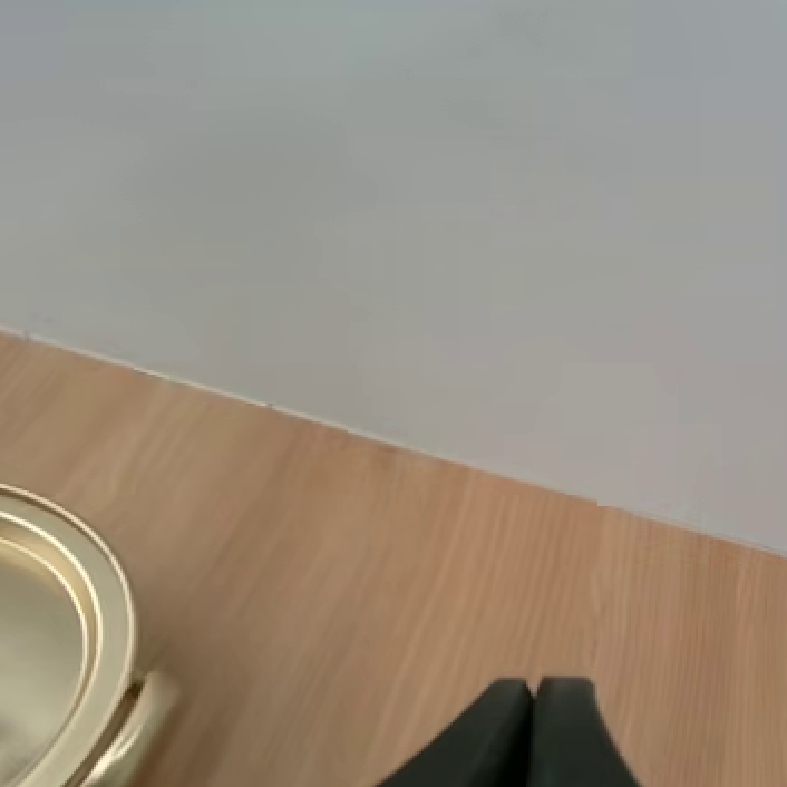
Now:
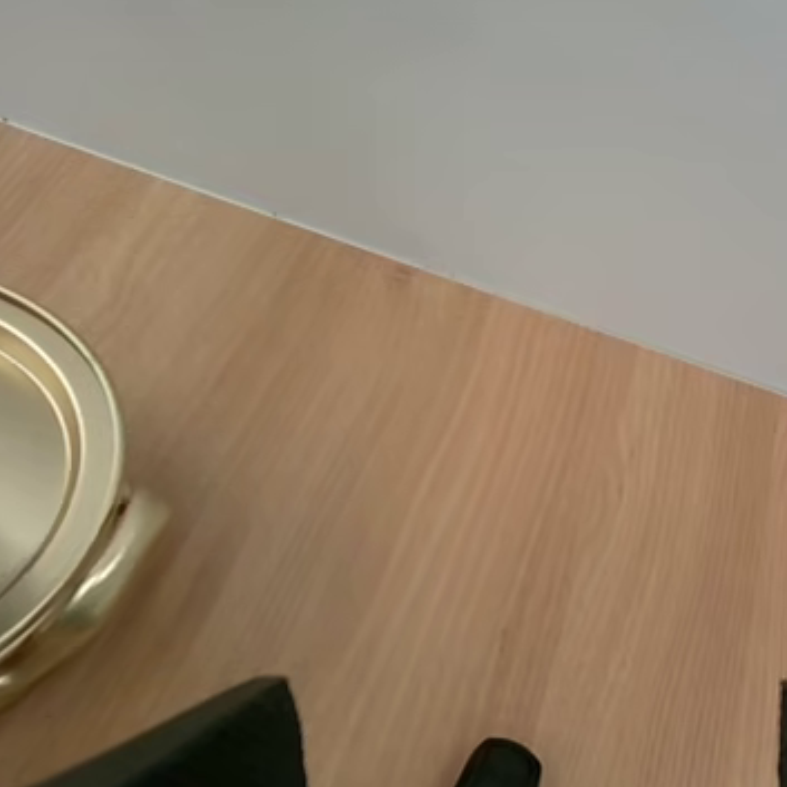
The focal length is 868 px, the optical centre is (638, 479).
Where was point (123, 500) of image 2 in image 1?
[137, 680]
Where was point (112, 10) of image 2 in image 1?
[131, 243]
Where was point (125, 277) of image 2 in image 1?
[132, 470]
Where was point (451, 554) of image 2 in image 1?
[437, 714]
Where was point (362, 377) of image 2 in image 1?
[350, 551]
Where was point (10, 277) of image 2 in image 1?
[26, 476]
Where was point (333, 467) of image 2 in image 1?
[324, 637]
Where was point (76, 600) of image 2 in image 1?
[94, 778]
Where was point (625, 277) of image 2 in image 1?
[590, 446]
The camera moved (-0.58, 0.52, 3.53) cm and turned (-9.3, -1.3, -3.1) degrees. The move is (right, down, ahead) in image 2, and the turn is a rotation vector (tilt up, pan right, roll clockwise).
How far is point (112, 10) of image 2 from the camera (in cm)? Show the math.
In image 1: (131, 243)
Lens distortion: too large to triangulate
Depth ≈ 37.3 cm
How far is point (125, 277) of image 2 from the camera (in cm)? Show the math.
In image 1: (132, 470)
Lens distortion: small
With the camera's turn undone = (132, 470) rotated by (9.3, 1.3, 3.1) degrees = (155, 302)
Parallax in x = 155 − 125 = 30 px
Pixels from centre = 155 − 638 = -483 px
Depth = (focal length × move right − pixels from centre × move ahead) / parallax = (868 × (-0.58) − (-483) × 3.53) / 30 = (-503.44 − (-1704.99)) / 30 = 1201.55 / 30 = 40.1 cm
